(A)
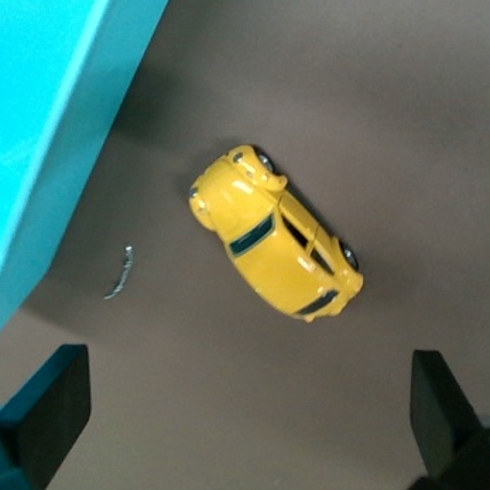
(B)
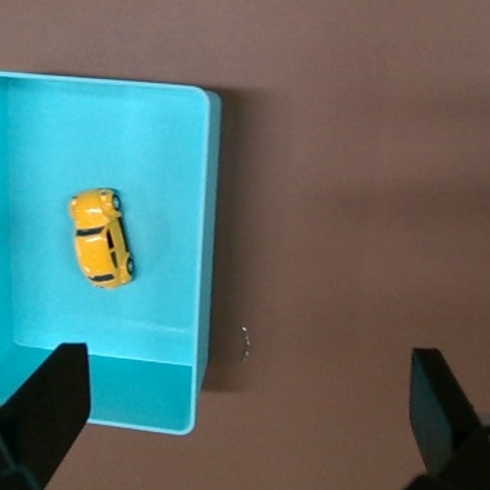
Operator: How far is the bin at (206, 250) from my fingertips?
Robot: About 375 millimeters
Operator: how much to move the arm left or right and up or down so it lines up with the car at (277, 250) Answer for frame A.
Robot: 6 millimeters right, then 14 millimeters up
